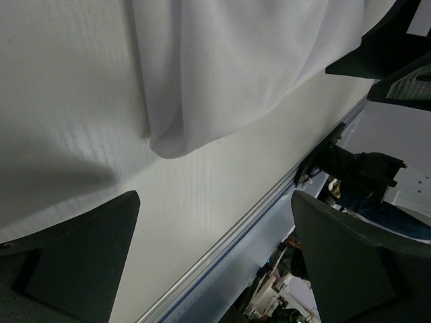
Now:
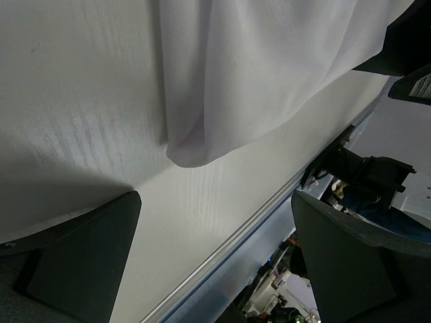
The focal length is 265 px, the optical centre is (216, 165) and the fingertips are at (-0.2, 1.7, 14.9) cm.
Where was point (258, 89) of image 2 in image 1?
[234, 80]
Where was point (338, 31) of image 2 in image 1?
[312, 26]
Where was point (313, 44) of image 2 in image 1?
[288, 38]
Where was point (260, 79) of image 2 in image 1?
[236, 70]
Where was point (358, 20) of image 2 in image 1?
[333, 15]
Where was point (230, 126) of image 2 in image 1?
[208, 116]
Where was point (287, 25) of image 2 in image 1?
[257, 16]
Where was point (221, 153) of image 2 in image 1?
[201, 142]
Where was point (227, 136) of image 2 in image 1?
[205, 126]
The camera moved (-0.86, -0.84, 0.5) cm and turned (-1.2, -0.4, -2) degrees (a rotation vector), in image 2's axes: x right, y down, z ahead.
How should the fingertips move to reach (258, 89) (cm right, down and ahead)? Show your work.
Match in image 1: (234, 80)
Lens distortion: small
With the camera's turn undone = (234, 80) rotated by (1.2, 0.4, 2) degrees = (239, 75)
Parallax in x = 239 - 258 = -19 px
Pixels from centre = 239 - 216 = 23 px
Depth = (focal length × move right - pixels from centre × move ahead) / parallax = (265 × (-0.86) - 23 × 0.5) / (-19) = (-227.9 - 11.5) / (-19) = -239.4 / (-19) = 12.6 cm
Right of the camera = (x - centre x) × depth / focal length = (258 - 216) × 12.6 / 265 = 2.0 cm
Down from the camera = (y - centre y) × depth / focal length = (89 - 165) × 12.6 / 265 = -3.6 cm
From the fingertips = (right, down, depth) - fingertips = (2.0, -3.6, 12.6) - (-0.2, 1.7, 14.9) = (2.2, -5.3, -2.3) cm
Between the fingers? no
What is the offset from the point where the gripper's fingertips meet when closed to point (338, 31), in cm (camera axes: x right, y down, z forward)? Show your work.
Match in image 1: (312, 26)
Lens distortion: small
With the camera's turn undone = (312, 26) rotated by (1.2, 0.4, 2) degrees = (320, 22)
Parallax in x = 320 - 338 = -18 px
Pixels from centre = 320 - 216 = 104 px
Depth = (focal length × move right - pixels from centre × move ahead) / parallax = (265 × (-0.86) - 104 × 0.5) / (-18) = (-227.9 - 52) / (-18) = -279.9 / (-18) = 15.5 cm
Right of the camera ≈ 7.3 cm
Down from the camera ≈ -7.9 cm
From the fingertips = (right, down, depth) - fingertips = (7.3, -7.9, 15.5) - (-0.2, 1.7, 14.9) = (7.5, -9.6, 0.6) cm
Between the fingers? no
